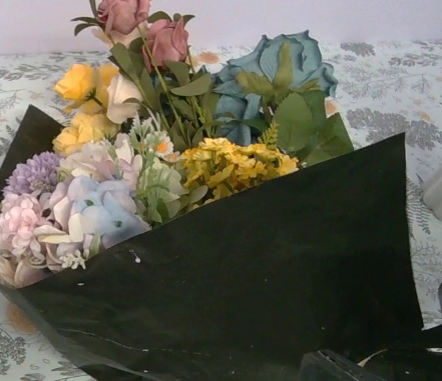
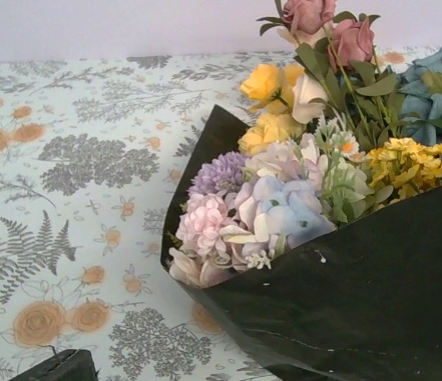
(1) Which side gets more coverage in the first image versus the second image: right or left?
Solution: Right
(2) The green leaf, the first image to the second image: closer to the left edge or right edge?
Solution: Right edge
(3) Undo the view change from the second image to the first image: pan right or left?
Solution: Left
